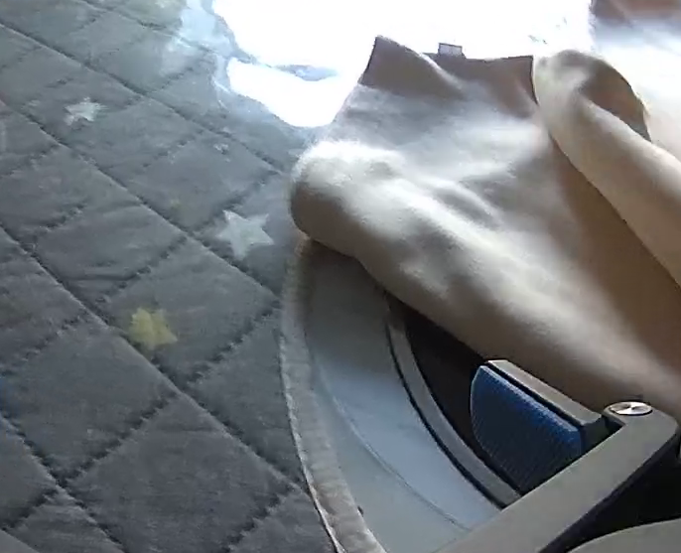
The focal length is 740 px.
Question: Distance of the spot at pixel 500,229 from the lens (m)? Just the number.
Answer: 0.292

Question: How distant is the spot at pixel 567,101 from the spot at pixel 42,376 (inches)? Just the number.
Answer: 9.5

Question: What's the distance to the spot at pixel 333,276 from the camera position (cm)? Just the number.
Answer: 28.4

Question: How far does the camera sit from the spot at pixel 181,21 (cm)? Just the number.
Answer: 43.7

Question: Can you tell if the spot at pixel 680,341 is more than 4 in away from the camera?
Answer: yes

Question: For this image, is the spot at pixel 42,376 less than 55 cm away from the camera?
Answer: yes

